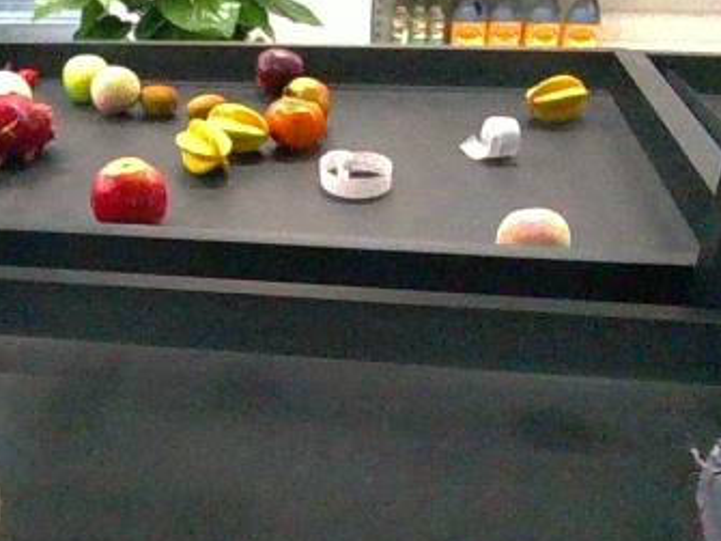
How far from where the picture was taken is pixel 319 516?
0.66 metres

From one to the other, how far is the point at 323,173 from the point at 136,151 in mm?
296

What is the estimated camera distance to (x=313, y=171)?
3.999 ft

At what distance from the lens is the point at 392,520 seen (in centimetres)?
66.3

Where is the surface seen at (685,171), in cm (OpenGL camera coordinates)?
(40.7, 12.5, -113.2)

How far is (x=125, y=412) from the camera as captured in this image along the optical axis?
0.75 meters

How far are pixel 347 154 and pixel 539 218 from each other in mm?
318

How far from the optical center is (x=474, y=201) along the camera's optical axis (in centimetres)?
114.7

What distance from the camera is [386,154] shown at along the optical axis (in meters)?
1.27

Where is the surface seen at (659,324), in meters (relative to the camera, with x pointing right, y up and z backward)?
(0.266, -0.048, -0.802)

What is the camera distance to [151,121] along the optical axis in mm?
1358

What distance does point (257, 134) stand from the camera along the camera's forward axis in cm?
124.2

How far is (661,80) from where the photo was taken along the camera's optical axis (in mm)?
1396

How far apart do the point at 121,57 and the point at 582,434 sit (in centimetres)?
115.5

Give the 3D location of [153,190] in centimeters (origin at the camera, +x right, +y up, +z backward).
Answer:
(-25.4, 9.8, -103.3)
